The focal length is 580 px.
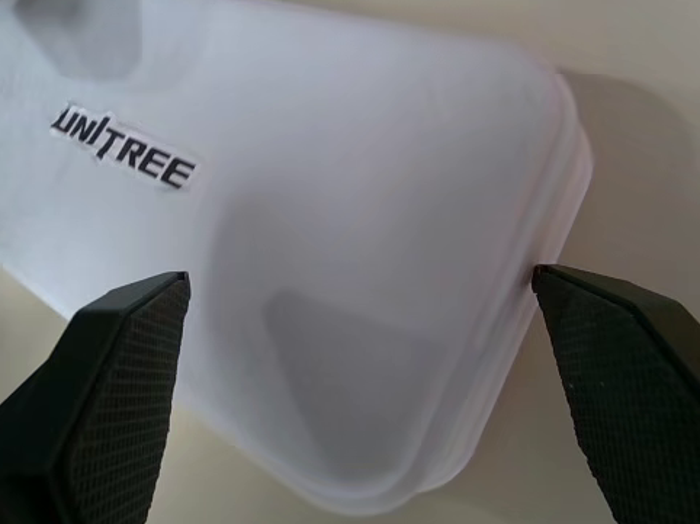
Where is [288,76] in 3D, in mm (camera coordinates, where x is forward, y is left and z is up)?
(119, 13, 40)

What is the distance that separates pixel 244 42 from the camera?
0.129m

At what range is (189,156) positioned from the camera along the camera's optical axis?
0.416ft

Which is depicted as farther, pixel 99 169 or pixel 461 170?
pixel 99 169

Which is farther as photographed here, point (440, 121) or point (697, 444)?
point (440, 121)

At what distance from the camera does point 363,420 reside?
0.313ft

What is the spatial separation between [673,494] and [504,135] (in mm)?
55

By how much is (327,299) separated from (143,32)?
96mm

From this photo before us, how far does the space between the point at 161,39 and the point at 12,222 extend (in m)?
0.065

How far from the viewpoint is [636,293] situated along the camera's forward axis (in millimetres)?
81

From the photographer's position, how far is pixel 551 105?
0.310 ft

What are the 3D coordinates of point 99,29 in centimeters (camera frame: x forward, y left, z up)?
(15.5, 7.1, 6.6)

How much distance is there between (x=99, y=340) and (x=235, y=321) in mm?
41

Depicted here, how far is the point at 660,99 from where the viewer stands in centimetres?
11.7

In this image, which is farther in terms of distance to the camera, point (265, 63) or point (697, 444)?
point (265, 63)

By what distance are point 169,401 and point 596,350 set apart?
6.4 cm

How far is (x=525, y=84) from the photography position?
0.096 meters

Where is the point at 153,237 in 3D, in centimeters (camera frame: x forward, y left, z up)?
(12.6, 4.4, 0.6)

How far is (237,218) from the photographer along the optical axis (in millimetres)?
115

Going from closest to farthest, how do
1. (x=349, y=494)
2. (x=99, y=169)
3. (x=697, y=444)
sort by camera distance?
(x=697, y=444) < (x=349, y=494) < (x=99, y=169)

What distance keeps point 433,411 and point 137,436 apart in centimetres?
4.5

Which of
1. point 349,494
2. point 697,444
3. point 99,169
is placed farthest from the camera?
point 99,169

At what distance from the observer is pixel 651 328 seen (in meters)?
0.072
